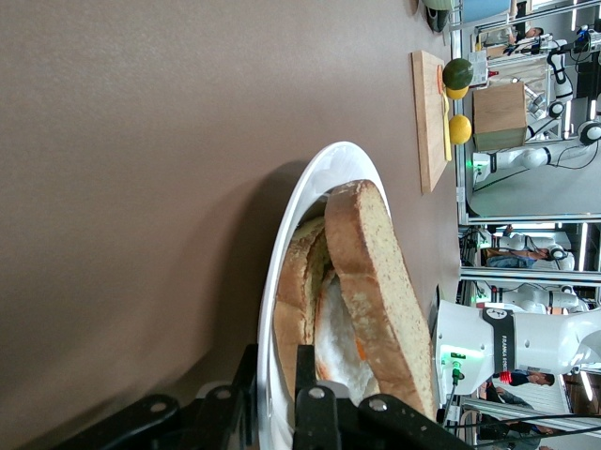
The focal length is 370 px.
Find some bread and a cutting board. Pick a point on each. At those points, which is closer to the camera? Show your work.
Bread: at (307, 257), depth ≈ 18.7 cm
Cutting board: at (428, 98), depth ≈ 64.1 cm
Comparison: 18.7 < 64.1
Closer: bread
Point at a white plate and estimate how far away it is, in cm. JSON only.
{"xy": [341, 163], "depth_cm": 21.5}
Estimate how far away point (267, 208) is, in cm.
19.8
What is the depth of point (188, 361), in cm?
14.5
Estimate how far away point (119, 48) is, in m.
0.119
